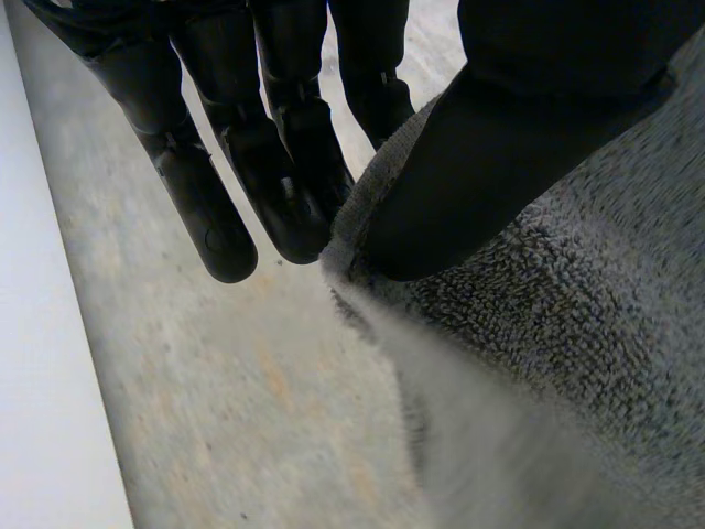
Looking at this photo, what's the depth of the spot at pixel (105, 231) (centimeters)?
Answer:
71.3 cm
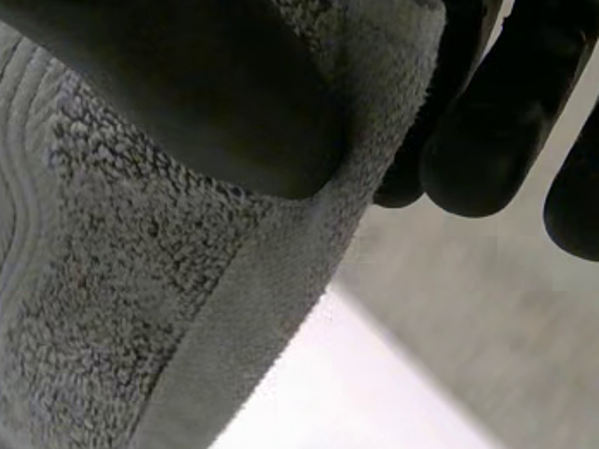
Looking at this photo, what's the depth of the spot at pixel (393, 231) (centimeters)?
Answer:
76.5 cm
